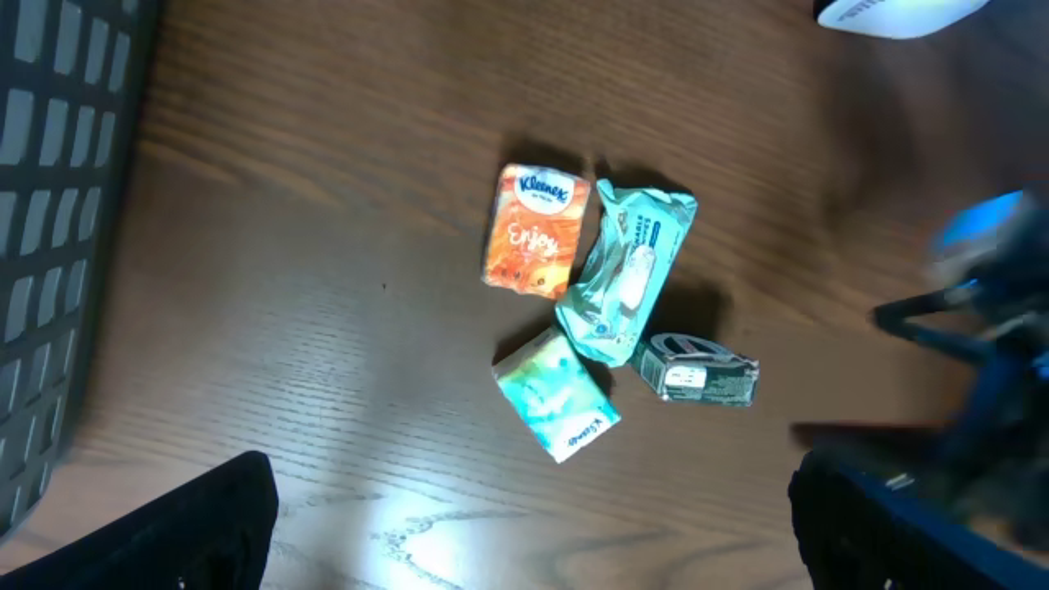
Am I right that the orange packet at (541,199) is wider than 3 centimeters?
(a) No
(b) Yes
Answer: (b) Yes
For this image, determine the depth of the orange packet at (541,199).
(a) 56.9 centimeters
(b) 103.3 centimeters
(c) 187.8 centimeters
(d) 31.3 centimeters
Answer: (d) 31.3 centimeters
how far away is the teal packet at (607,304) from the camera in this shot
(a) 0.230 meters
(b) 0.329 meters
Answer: (b) 0.329 meters
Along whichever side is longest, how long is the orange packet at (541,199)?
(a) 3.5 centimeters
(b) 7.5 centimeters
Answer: (b) 7.5 centimeters
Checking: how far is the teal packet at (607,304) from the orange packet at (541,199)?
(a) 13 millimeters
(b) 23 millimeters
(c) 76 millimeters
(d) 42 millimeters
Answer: (c) 76 millimeters
